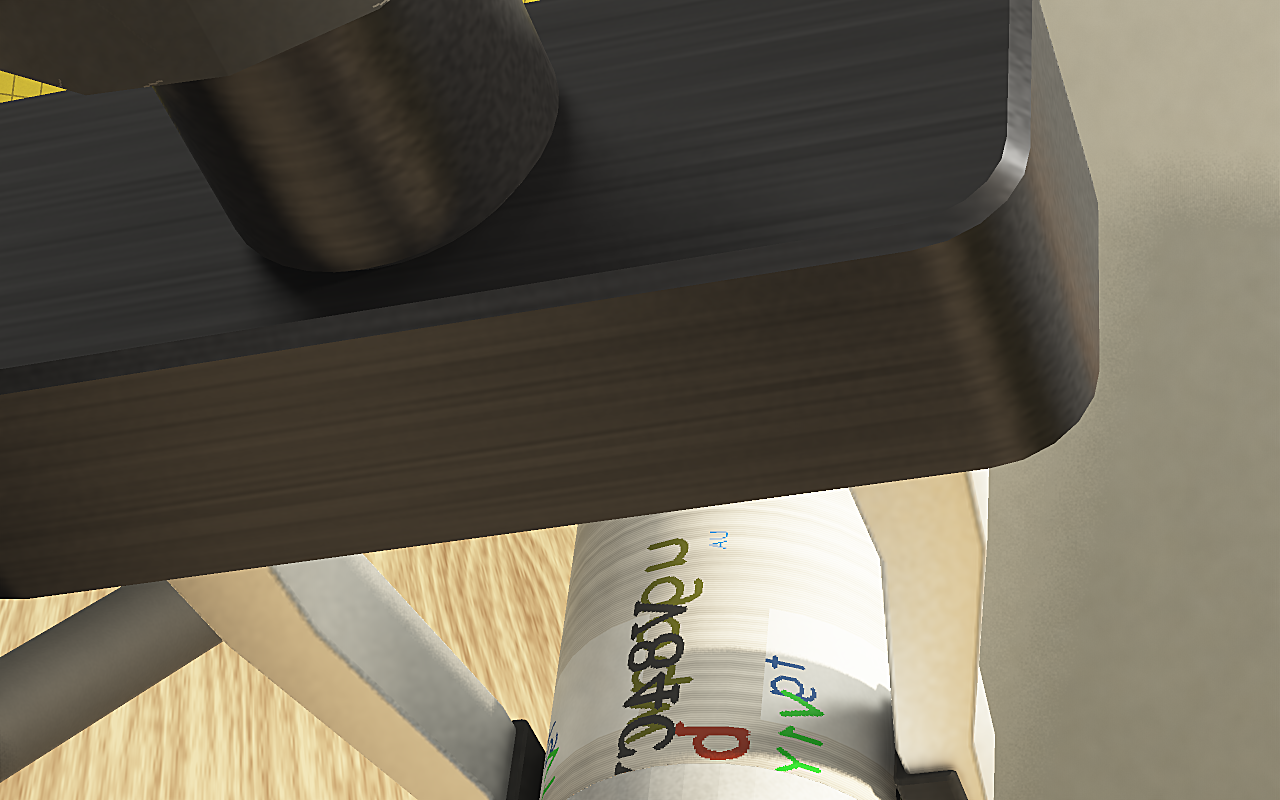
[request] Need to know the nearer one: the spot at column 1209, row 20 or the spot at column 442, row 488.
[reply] spot at column 442, row 488
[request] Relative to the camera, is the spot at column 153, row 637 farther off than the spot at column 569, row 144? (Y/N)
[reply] Y
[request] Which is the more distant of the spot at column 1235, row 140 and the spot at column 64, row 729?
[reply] spot at column 1235, row 140
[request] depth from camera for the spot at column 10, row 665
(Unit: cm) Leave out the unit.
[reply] 62.1
